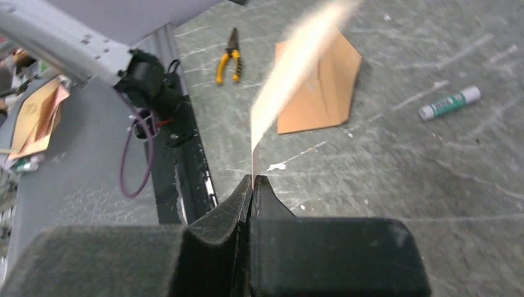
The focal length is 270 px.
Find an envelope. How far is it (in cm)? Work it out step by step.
Position in the image: (317, 108)
Opposite edges: (304, 130), (358, 52)
Apparent span = √((358 - 304)² + (130 - 52)²) = 95 px
Physical span ≈ 16.6 cm
Distance = focal length × physical span / apparent span = 270 × 16.6 / 95 = 47.2 cm
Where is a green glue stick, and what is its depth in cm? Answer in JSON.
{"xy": [452, 102], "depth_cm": 39.7}
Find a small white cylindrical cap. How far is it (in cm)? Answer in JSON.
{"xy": [472, 92], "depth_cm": 39.3}
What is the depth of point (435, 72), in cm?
44.2
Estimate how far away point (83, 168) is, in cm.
61.9
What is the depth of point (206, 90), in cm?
59.5
